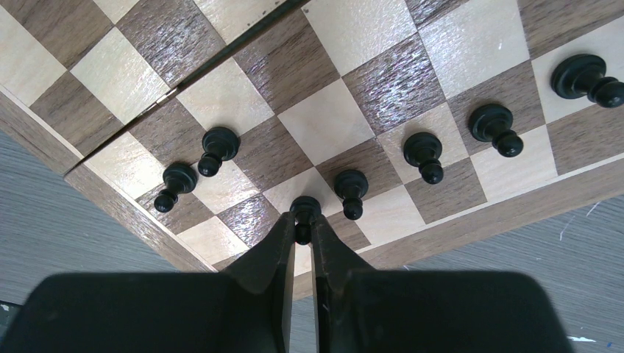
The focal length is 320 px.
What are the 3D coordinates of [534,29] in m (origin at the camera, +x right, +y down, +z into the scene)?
(0.077, -0.052, 0.108)

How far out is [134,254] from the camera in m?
0.231

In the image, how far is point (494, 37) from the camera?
11.0 cm

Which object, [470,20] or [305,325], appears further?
[305,325]

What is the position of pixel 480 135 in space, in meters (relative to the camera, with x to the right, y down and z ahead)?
(0.068, -0.018, 0.125)

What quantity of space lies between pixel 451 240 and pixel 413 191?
0.138 ft

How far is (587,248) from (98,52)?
28.5cm

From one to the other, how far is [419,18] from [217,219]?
130mm

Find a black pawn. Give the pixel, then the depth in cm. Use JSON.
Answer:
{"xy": [305, 209], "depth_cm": 15.4}

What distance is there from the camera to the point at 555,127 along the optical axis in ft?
0.420

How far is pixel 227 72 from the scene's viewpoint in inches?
4.82

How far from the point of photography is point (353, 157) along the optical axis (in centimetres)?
14.2

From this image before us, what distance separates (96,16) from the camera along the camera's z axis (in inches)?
4.48

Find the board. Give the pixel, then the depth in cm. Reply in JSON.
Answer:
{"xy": [486, 220], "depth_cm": 16.0}

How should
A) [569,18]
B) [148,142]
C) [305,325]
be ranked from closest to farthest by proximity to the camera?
[569,18] → [148,142] → [305,325]

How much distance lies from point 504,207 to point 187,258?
17.5 cm

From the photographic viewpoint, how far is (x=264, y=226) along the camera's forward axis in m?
0.170

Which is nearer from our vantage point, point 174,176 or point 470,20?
point 470,20

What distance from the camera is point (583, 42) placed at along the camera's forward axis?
10.9cm
